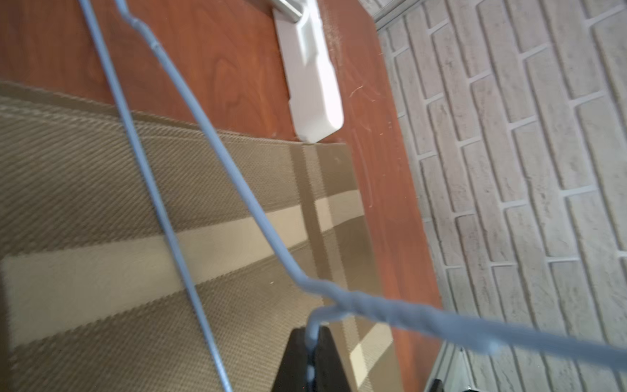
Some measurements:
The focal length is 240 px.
What's the spatial distance between the spot at pixel (439,159) and the spot at pixel (540,192)?
Options: 4.5 inches | 7.4 inches
7.4 inches
Can you tell how far the spot at pixel (129,226) is from the camera?
Options: 4.9 inches | 20.5 inches | 41.8 inches | 10.0 inches
4.9 inches
Of the spot at pixel (540,192) and the spot at pixel (439,159), which lies nearer to the camera?
Options: the spot at pixel (540,192) | the spot at pixel (439,159)
the spot at pixel (540,192)
